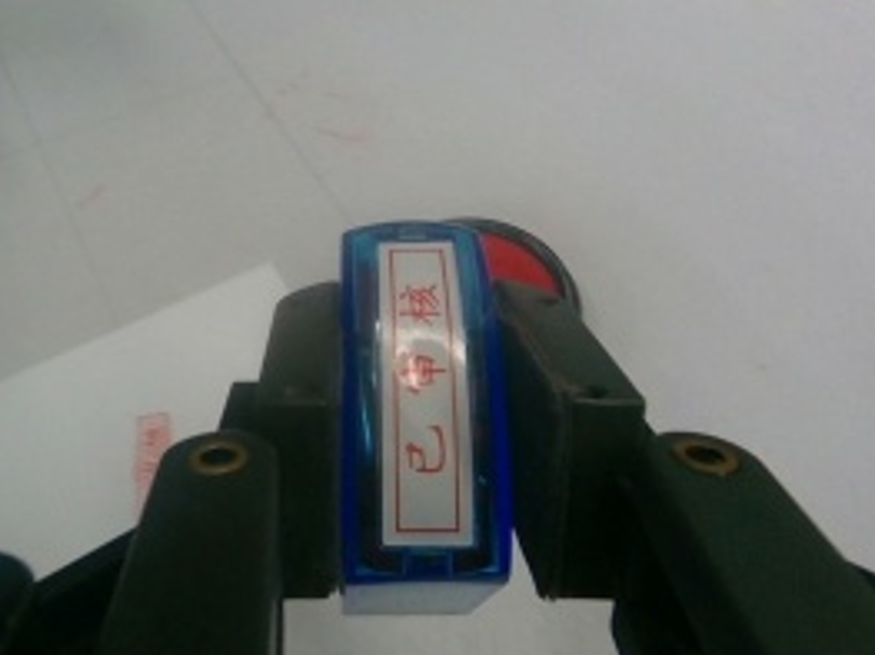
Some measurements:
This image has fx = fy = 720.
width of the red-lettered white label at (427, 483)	0.4 inches
